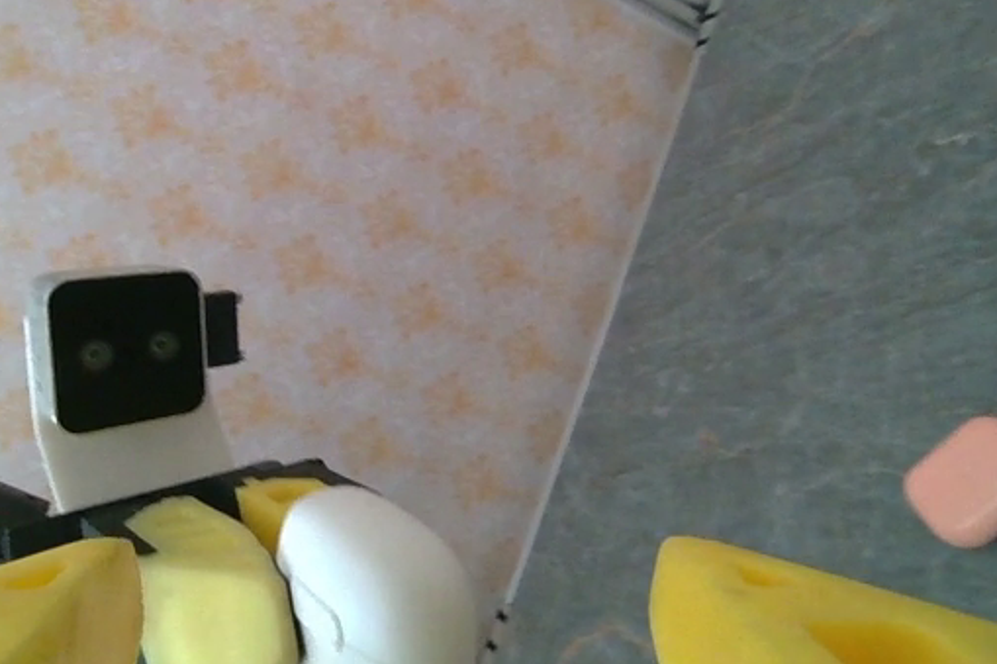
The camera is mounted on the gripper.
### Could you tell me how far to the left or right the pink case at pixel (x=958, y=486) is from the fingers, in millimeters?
Estimate: 263 millimeters right.

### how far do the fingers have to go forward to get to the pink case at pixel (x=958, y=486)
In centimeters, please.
Close to 20.8 centimeters.

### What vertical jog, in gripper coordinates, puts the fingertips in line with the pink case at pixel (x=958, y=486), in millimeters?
You'd move 167 millimeters down.

